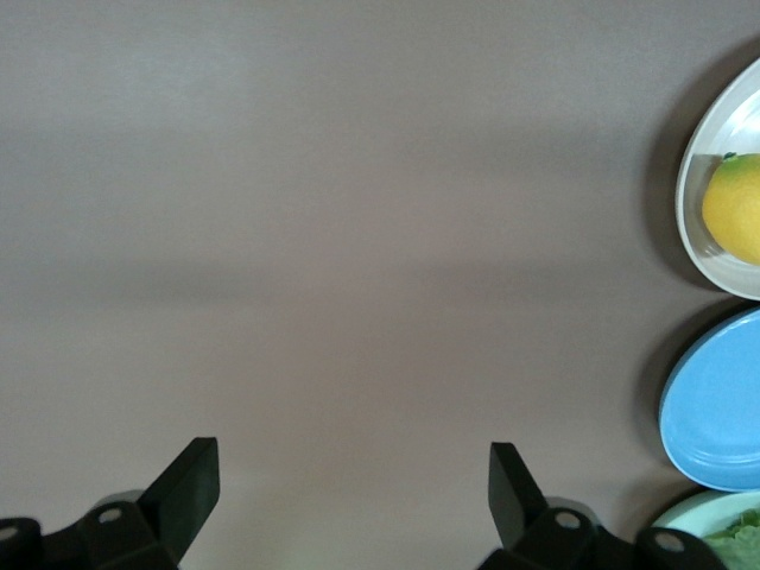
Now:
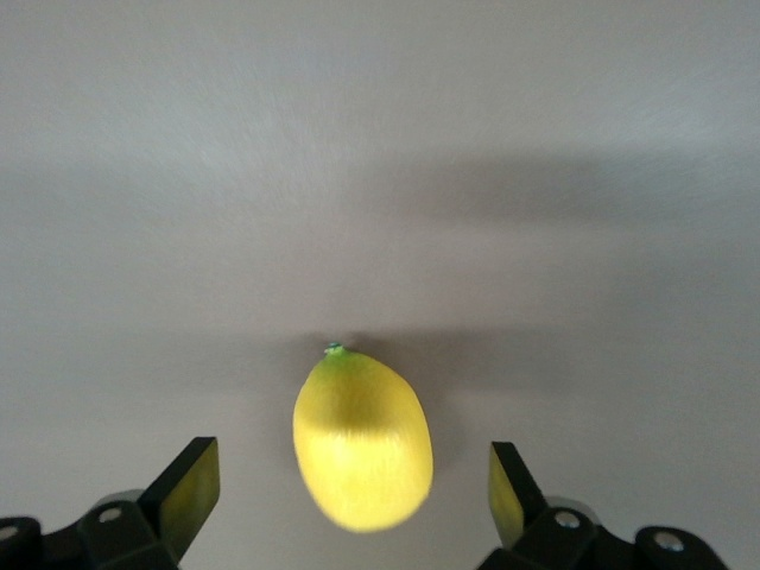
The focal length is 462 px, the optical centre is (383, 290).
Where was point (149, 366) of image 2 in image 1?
[26, 208]
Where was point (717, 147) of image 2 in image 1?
[365, 61]
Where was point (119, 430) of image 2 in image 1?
[11, 255]
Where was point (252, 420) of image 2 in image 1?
[101, 247]
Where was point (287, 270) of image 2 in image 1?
[111, 140]
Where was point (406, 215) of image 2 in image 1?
[182, 104]
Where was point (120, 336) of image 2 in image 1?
[3, 187]
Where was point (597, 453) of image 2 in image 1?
[326, 266]
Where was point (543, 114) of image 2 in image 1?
[257, 38]
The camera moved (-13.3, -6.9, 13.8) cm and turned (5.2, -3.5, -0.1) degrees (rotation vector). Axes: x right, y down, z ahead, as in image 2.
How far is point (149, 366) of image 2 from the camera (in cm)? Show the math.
Same point in image 1: (26, 208)
Lens distortion: small
Corrected for the turn = (26, 208) rotated by (-5.2, 3.5, 0.1) degrees = (73, 253)
Parallax in y = 253 − 366 = -113 px
Pixels from centre = 253 − 290 = -37 px
Depth = (focal length × move down − pixels from centre × move ahead) / parallax = (462 × (-6.9) − (-37) × 13.8) / (-113) = (-3187.8 − (-510.6)) / (-113) = -2677.2 / (-113) = 23.7 cm
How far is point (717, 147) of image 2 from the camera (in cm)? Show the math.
Same point in image 1: (365, 61)
Lens distortion: small
Corrected for the turn = (365, 61) rotated by (-5.2, 3.5, 0.1) degrees = (394, 111)
Parallax in x = 394 − 717 = -323 px
Pixels from centre = 394 − 383 = 11 px
Depth = (focal length × move right − pixels from centre × move ahead) / parallax = (462 × (-13.3) − 11 × 13.8) / (-323) = (-6144.6 − 151.8) / (-323) = -6296.4 / (-323) = 19.5 cm
